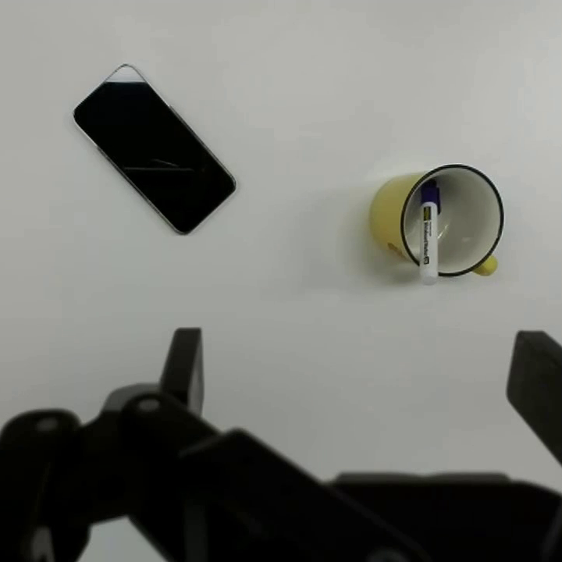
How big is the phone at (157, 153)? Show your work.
Real size ≈ 14.9 cm
Opposite edges: (97, 87), (211, 213)
Size in pixels = √((211 − 97)² + (213 − 87)²) = 170 px
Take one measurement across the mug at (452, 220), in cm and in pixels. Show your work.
Real size ≈ 11.7 cm
Opposite edges: (370, 220), (503, 220)
Size in pixels = 503 − 370 = 133 px
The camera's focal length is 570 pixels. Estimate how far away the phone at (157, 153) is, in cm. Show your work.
Depth = focal length × real size ÷ size in pixels = 570 × 14.9 ÷ 170 = 50.0 cm
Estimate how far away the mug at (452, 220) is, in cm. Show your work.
Depth = focal length × real size ÷ size in pixels = 570 × 11.7 ÷ 133 = 50.1 cm
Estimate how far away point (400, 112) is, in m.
0.555
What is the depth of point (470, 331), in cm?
60.8
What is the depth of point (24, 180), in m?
0.511
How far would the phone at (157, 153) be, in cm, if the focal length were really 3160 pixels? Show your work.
Depth = focal length × real size ÷ size in pixels = 3160 × 14.9 ÷ 170 = 277.0 cm
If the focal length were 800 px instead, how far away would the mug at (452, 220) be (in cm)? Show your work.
Depth = focal length × real size ÷ size in pixels = 800 × 11.7 ÷ 133 = 70.4 cm
